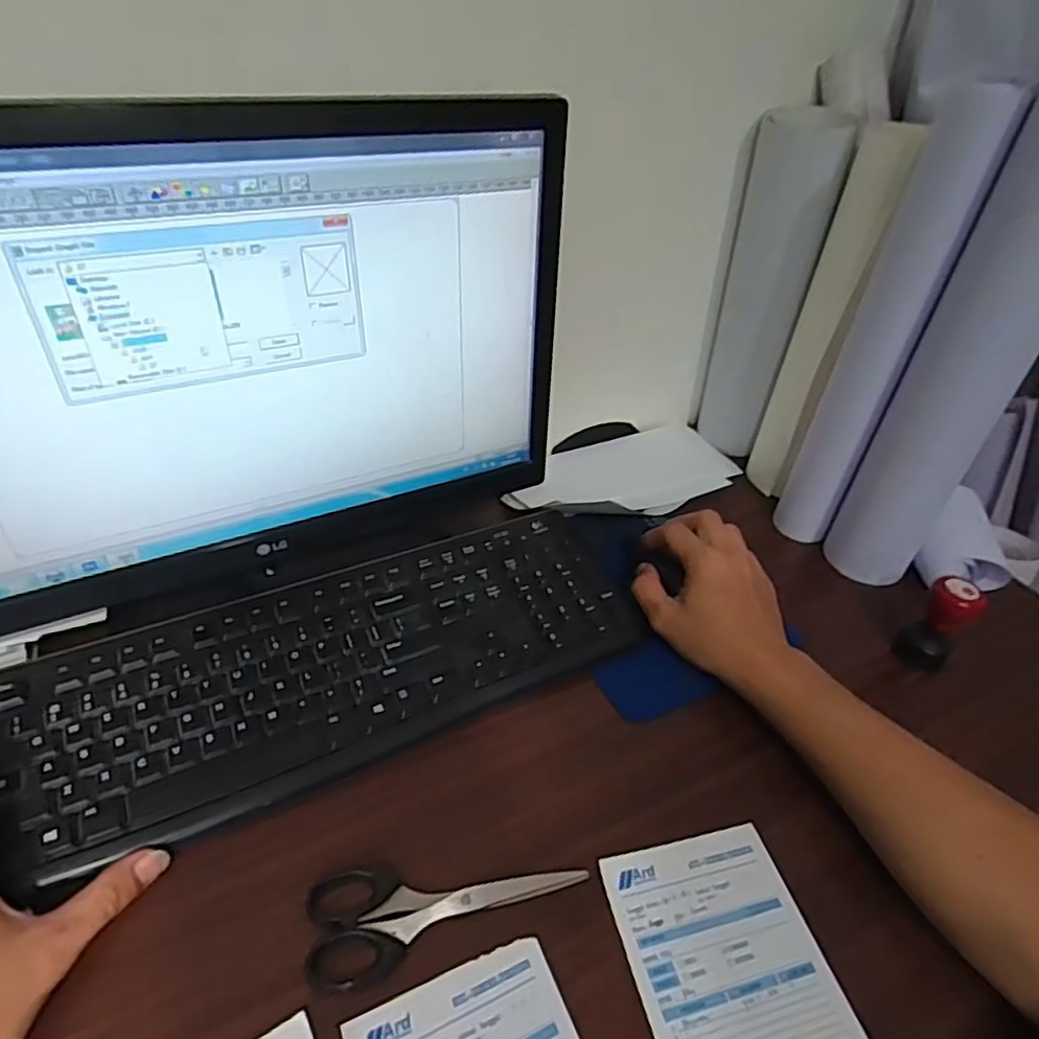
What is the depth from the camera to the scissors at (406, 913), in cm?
37.1
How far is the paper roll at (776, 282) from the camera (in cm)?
64.3
